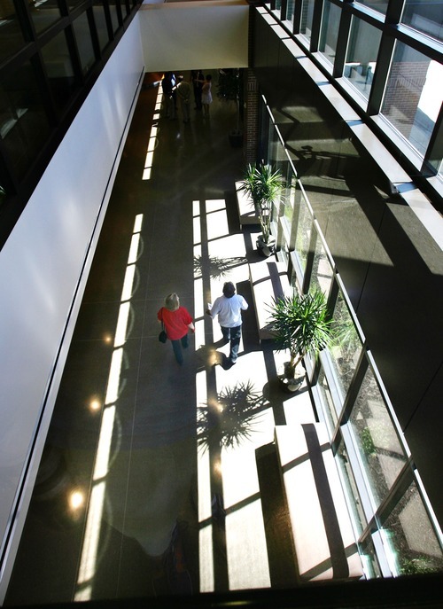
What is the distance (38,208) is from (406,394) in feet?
9.53

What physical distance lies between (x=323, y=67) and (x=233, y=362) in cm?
411

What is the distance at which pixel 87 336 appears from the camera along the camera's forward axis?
23.5 ft

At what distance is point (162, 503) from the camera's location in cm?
508

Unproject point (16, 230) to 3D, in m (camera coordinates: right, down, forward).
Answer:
(-1.32, -0.47, 2.73)

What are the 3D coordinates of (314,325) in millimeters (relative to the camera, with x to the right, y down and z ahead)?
(1148, 264, 5262)

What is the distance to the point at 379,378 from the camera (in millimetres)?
3596

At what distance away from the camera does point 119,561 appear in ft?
15.1

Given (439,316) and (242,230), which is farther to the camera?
(242,230)

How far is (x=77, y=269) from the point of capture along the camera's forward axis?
13.3ft

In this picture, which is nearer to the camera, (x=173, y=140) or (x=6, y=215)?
(x=6, y=215)

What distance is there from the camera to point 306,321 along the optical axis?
5.26 m

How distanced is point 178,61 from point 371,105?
804 centimetres

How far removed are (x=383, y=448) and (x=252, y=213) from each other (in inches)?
260

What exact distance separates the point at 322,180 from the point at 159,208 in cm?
641

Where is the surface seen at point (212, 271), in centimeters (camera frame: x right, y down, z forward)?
(-18, -65, 842)

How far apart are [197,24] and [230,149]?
3986 mm

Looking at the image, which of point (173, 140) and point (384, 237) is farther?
point (173, 140)

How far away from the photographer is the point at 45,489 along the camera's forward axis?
520cm

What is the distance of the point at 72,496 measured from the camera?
5.14 metres

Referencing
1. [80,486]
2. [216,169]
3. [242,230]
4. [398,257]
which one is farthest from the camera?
[216,169]

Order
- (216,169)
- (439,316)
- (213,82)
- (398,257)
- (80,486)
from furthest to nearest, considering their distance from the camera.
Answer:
(213,82), (216,169), (80,486), (398,257), (439,316)

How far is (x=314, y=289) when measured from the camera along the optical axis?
20.5 ft
